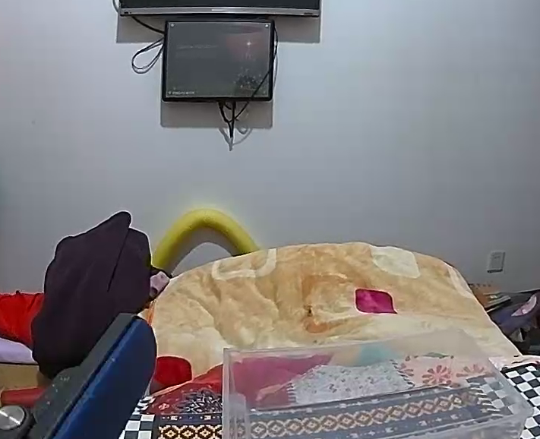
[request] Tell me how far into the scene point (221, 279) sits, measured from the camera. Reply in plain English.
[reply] The distance from the camera to point (221, 279) is 1.030 m.
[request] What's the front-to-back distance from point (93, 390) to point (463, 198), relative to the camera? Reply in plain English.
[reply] In this image, point (463, 198) is behind point (93, 390) by roughly 1.804 m.
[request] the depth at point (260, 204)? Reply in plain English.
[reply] From where the picture was taken, point (260, 204) is about 1.804 m away.
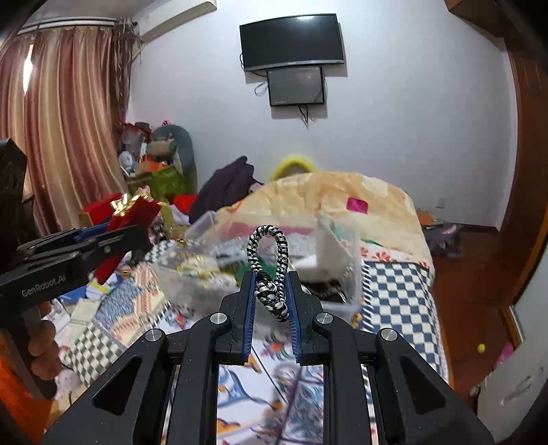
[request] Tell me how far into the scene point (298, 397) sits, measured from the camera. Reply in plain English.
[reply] The distance from the camera to point (298, 397) is 0.161 m.
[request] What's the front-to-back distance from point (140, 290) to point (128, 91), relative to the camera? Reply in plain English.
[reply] In this image, point (128, 91) is behind point (140, 290) by roughly 1.214 m.
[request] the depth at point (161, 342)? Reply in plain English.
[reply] From where the picture was taken, point (161, 342) is about 0.060 m away.
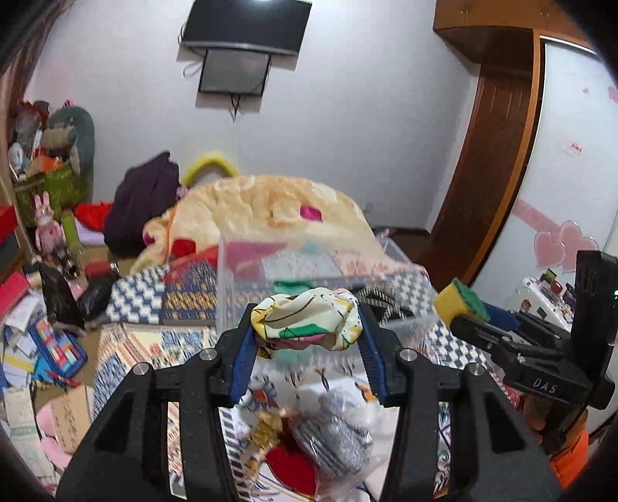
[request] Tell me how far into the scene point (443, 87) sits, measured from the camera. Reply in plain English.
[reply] The distance from the camera to point (443, 87) is 1.525 m.
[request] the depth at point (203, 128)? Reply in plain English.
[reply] From where the picture was taken, point (203, 128) is about 1.254 m away.
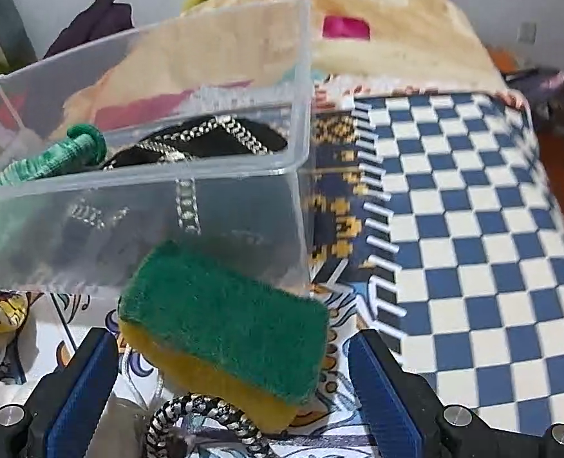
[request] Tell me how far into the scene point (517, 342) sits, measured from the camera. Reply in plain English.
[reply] The distance from the camera to point (517, 342) is 0.129 m.
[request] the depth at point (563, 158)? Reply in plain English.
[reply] From where the picture was taken, point (563, 158) is about 1.164 m away.
